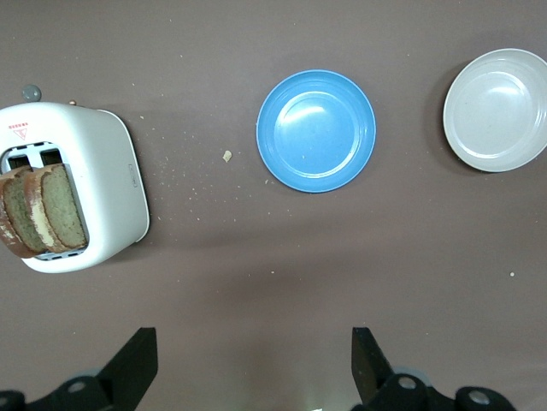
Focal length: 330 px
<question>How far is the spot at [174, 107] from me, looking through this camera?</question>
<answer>approx. 56.1 centimeters</answer>
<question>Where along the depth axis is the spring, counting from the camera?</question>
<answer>I don't see any spring in this image.</answer>
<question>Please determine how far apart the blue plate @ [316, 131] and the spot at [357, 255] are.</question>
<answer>approx. 23.8 centimeters</answer>
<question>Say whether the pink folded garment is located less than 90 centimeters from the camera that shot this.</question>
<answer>I'd need a view that shows the pink folded garment, and this one doesn't.</answer>
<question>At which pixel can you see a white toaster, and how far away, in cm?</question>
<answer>[107, 180], 45.4 centimeters</answer>
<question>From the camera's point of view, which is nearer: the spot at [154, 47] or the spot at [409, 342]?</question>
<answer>the spot at [154, 47]</answer>
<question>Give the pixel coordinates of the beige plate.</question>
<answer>[497, 110]</answer>
